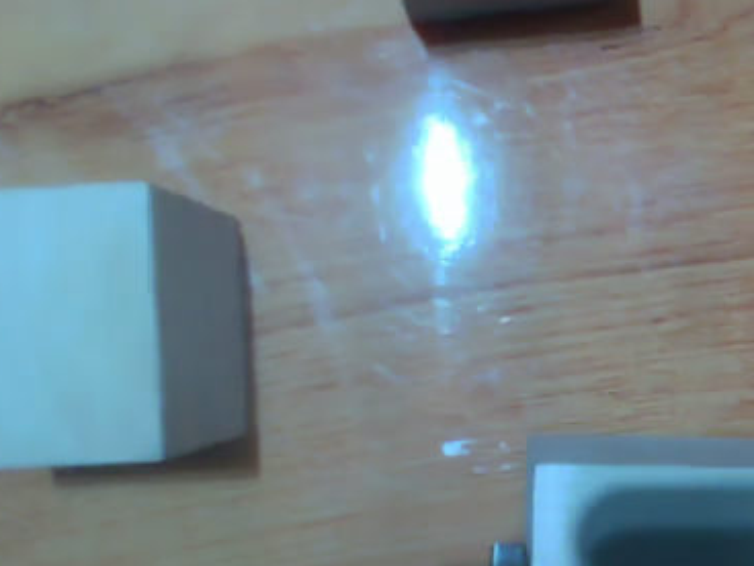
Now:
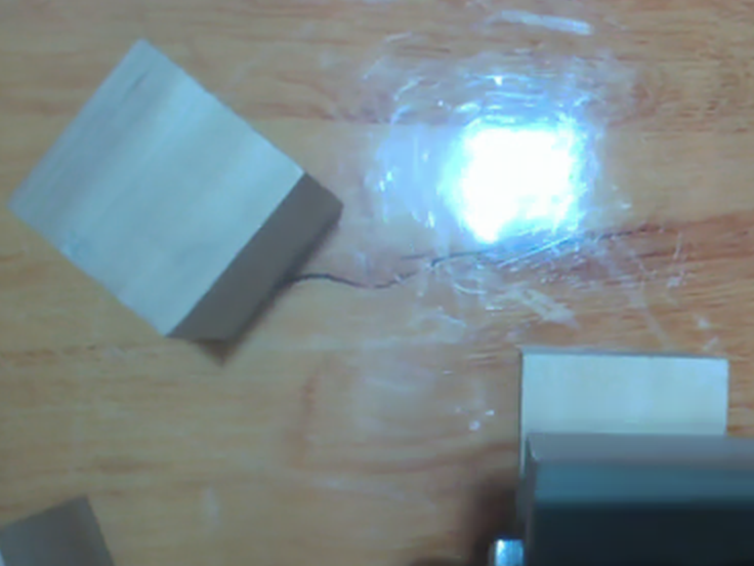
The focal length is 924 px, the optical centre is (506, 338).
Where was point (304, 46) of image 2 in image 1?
out of view
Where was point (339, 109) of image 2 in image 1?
out of view
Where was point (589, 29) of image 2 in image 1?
out of view
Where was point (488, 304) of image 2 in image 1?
out of view
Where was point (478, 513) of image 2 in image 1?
hidden
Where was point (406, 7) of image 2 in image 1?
out of view
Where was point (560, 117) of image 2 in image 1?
out of view
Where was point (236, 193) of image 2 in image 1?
out of view
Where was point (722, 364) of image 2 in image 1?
[142, 190]
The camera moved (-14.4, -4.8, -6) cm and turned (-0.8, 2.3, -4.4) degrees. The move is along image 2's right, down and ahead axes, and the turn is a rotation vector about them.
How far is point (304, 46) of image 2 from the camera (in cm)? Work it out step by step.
In image 1: out of view, so can't triangulate
Estimated depth ≈ 31.3 cm
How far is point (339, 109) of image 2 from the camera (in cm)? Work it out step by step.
In image 1: out of view, so can't triangulate
Estimated depth ≈ 31.4 cm
